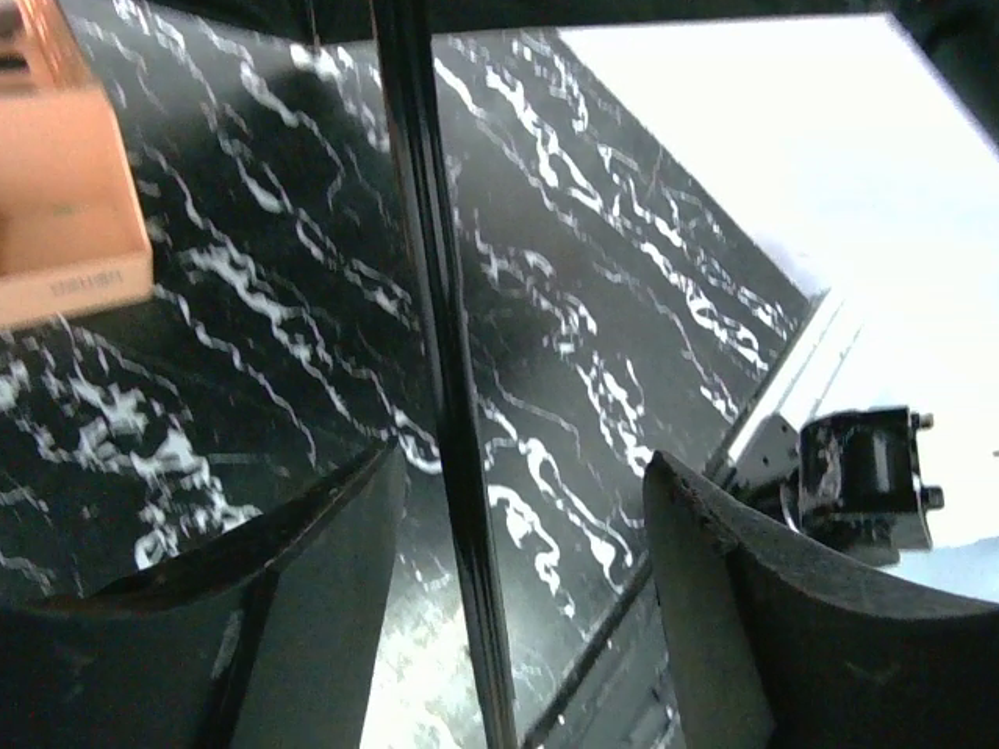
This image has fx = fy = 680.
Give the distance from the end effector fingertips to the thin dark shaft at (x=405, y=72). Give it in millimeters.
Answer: 80 millimeters
